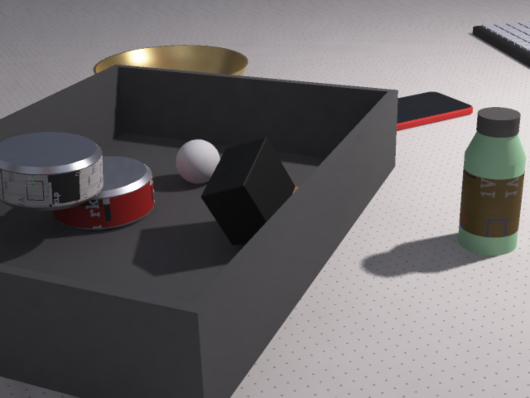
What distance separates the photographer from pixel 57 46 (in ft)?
4.12

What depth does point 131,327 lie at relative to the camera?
438mm

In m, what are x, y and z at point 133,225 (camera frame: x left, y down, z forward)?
(0.107, 0.021, 0.675)

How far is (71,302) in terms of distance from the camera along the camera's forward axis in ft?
1.47

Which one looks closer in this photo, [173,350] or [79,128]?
[173,350]

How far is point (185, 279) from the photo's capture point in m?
0.59

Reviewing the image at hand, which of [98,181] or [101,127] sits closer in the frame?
[98,181]

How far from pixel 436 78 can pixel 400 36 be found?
225mm

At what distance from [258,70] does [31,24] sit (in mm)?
508

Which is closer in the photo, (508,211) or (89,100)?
(508,211)

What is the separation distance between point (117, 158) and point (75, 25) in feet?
2.43

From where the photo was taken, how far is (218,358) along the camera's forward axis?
0.45 meters

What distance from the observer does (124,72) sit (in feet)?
2.79

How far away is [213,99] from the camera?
0.82 meters

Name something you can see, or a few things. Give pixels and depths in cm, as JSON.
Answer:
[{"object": "ball", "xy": [197, 161], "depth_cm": 72.5}, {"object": "can", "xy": [49, 171], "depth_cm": 60.0}]

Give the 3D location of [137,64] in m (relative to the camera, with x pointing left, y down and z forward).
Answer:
(0.159, -0.167, 1.026)

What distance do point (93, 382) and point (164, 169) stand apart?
342 mm

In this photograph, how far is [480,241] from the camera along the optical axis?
61.5 cm
